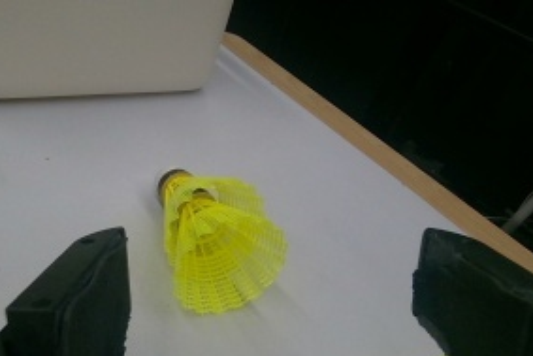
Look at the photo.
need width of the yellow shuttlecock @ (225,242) approx. 6.3cm
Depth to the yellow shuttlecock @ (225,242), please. approx. 24.8cm
